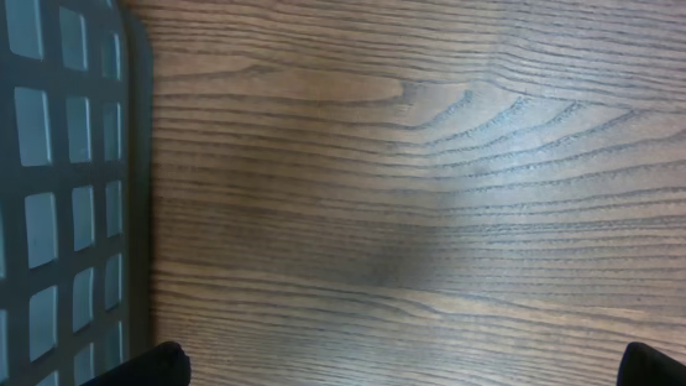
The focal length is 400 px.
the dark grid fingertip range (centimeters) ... 15.5
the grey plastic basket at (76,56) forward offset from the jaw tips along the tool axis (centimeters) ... 9.7
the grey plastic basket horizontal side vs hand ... left
